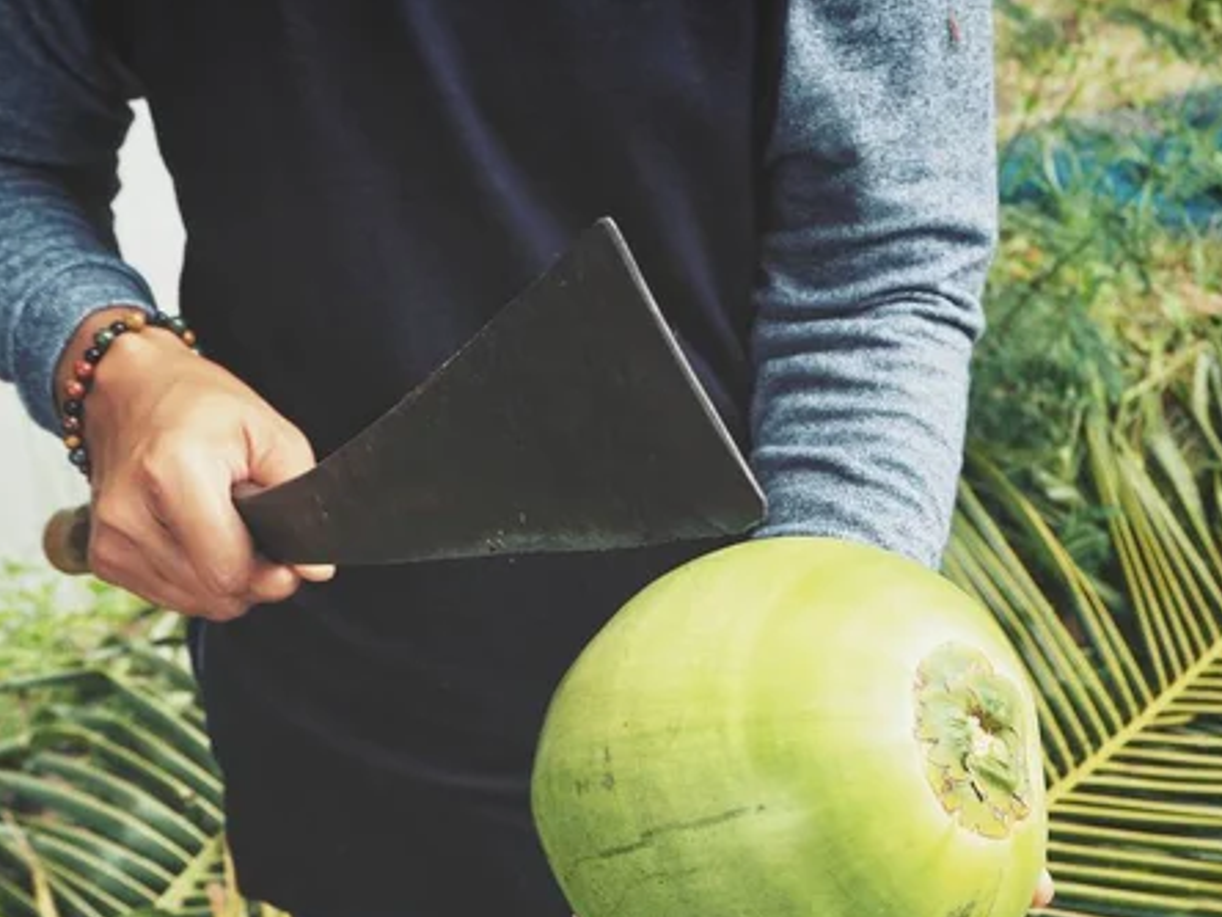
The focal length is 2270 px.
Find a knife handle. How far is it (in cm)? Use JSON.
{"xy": [81, 532], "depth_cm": 106.4}
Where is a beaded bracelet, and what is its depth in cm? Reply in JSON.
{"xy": [86, 375], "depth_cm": 99.3}
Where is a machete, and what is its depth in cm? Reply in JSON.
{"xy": [518, 441], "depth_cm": 88.5}
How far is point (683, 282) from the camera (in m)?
1.01
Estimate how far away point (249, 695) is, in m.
1.13
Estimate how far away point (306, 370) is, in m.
1.04
